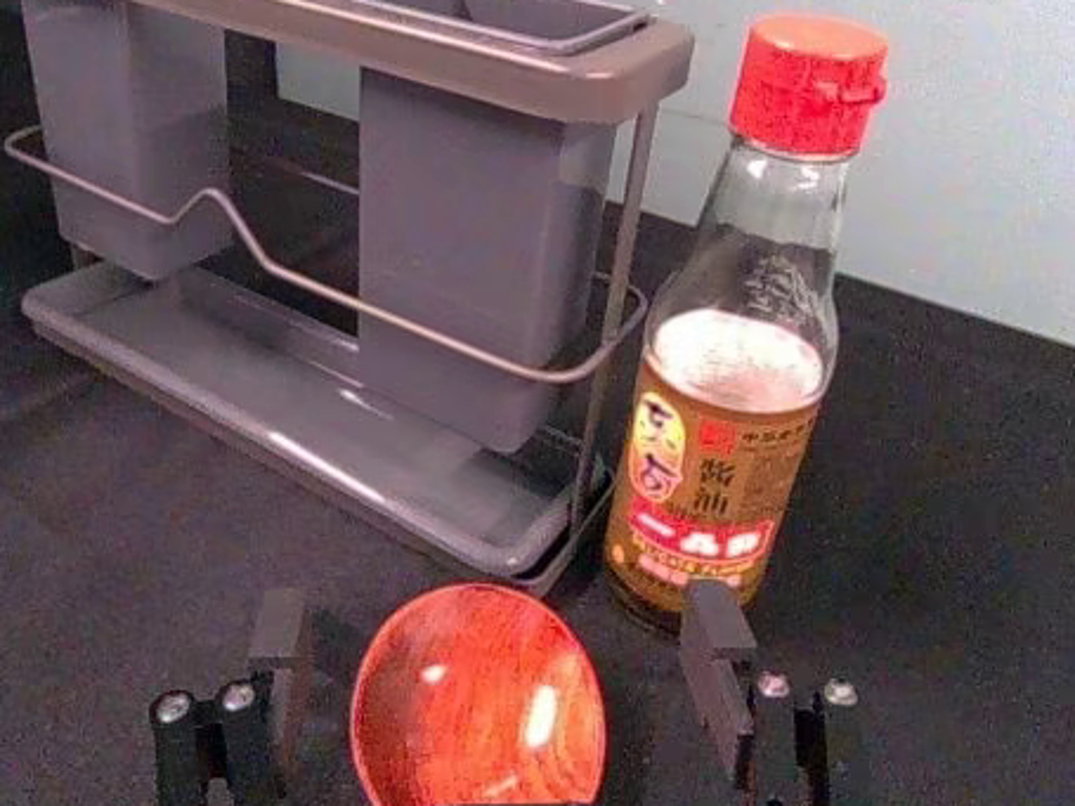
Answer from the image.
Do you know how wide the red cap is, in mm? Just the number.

28

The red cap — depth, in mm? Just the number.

191

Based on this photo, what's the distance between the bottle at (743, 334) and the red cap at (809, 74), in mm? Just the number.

63

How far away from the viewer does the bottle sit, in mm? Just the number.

221

